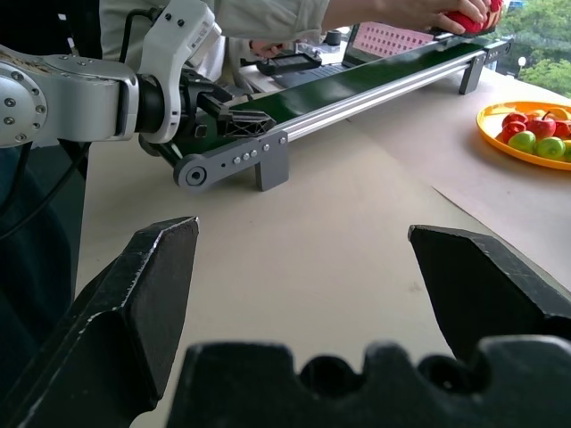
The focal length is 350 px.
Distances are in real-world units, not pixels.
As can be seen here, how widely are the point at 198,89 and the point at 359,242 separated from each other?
0.208 metres

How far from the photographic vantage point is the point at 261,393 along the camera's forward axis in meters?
0.042

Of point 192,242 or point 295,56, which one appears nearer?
point 192,242

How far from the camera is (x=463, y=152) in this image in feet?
1.571

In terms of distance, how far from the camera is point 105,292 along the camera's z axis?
0.060 meters

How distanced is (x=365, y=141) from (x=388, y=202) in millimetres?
144

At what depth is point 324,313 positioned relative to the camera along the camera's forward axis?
0.280m

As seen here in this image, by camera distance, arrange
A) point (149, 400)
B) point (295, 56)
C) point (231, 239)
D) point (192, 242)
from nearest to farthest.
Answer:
point (149, 400)
point (192, 242)
point (231, 239)
point (295, 56)

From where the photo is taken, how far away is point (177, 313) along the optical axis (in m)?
0.081

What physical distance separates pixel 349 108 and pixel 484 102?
297 mm

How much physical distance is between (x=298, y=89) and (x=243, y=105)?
0.090 meters

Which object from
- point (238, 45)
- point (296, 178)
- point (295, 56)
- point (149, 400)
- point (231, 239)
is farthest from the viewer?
point (295, 56)

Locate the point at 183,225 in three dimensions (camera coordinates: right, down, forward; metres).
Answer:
(-0.025, 0.003, 0.090)

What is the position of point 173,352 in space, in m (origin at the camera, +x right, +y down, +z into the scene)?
(-0.023, 0.030, 0.076)

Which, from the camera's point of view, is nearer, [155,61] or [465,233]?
[465,233]

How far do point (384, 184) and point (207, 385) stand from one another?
0.410 metres

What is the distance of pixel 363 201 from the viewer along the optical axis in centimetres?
39.9

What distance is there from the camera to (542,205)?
0.386 meters

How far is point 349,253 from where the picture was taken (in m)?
0.335

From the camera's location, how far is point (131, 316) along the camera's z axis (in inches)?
2.31

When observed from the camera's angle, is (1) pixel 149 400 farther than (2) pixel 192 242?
No

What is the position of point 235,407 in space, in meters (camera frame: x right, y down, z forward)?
(-0.005, 0.022, 0.040)
